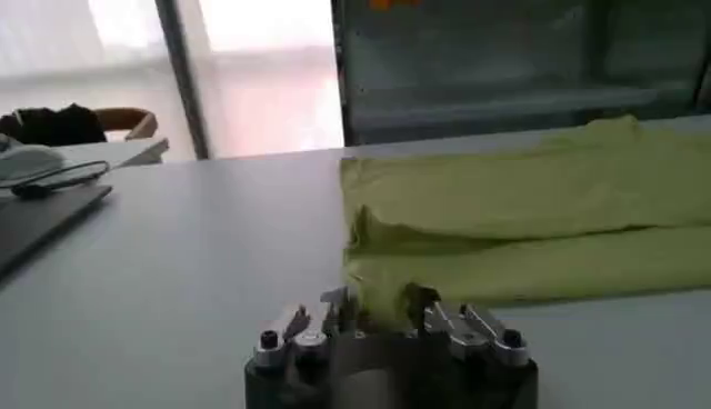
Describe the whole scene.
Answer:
A gripper reaches toward a folded yellow-green cloth on a pale tabletop. On the left are a flat dark object and a dark cable, with a chair partly visible behind them. Bright, window-like panels and a dark glassy surface fill the background.
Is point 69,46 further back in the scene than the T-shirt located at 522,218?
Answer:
Yep
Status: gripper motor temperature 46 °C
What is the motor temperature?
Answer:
46 °C
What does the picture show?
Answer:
A robot gripper is at the edge of a folded yellow-green cloth lying on a pale table.
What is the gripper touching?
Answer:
A yellow-green cloth
